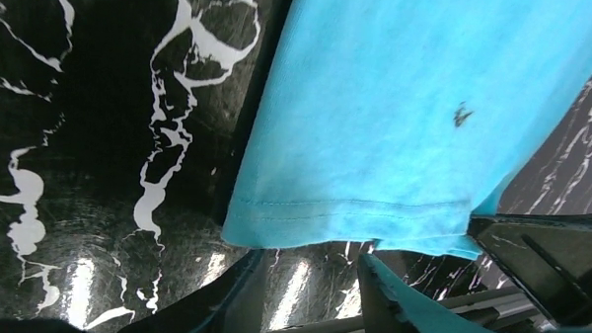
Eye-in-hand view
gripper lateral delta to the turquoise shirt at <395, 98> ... Right: 3.3 cm
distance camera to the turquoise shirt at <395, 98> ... 15.3 cm
